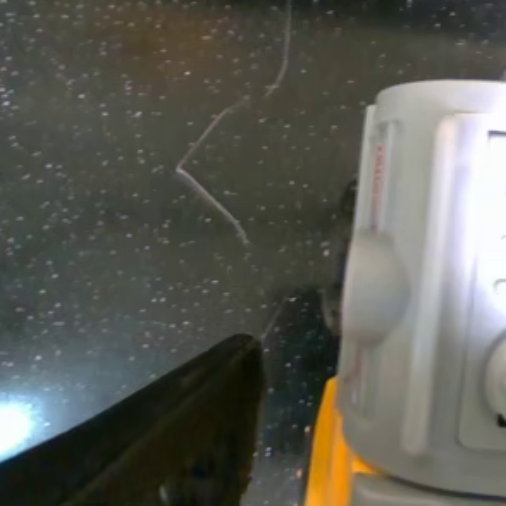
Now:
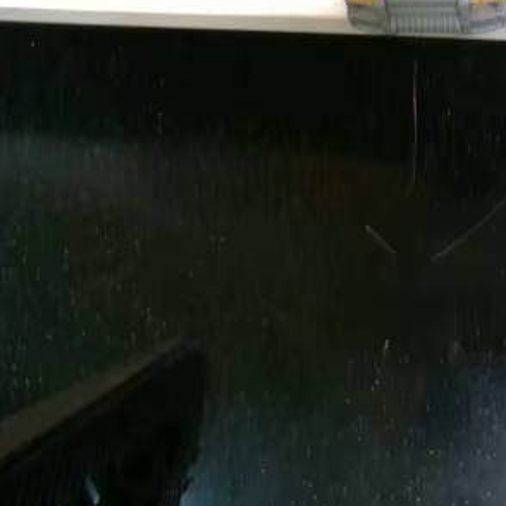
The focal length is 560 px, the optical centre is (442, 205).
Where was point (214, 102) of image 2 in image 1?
out of view
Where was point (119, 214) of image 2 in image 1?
out of view
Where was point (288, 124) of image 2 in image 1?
out of view
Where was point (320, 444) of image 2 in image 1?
out of view
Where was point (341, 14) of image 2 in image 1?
out of view
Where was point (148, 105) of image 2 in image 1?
out of view
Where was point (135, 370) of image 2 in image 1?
on the gripper
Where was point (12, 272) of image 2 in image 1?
out of view
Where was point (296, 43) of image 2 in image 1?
out of view
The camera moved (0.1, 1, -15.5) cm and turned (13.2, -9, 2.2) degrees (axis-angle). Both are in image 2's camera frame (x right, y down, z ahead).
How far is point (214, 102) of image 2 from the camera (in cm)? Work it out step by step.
Same point in image 1: out of view, so can't triangulate
Depth by eye ≈ 31.9 cm
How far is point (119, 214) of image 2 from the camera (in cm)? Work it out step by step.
Same point in image 1: out of view, so can't triangulate
Depth by eye ≈ 30.7 cm
